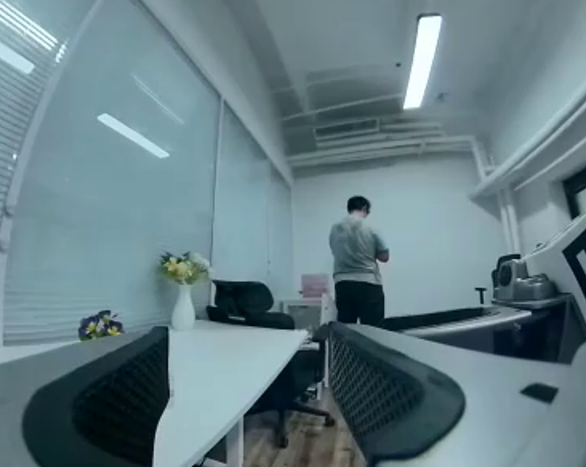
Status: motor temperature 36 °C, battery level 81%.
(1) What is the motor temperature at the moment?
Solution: The motor temperature is 36 °C.
(2) What's the distance from my viewpoint to the table at <223, 359>? [cm] A rough figure will do. Tell me briefly.
Solution: It's roughly 67 cm from the lens.
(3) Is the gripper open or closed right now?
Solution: It is open.
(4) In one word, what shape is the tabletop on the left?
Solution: Rectangular
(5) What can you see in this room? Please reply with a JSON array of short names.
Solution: ["person", "office chair", "white table", "vase", "flowers", "glass partition", "ceiling light", "pipes", "gripper fingers"]
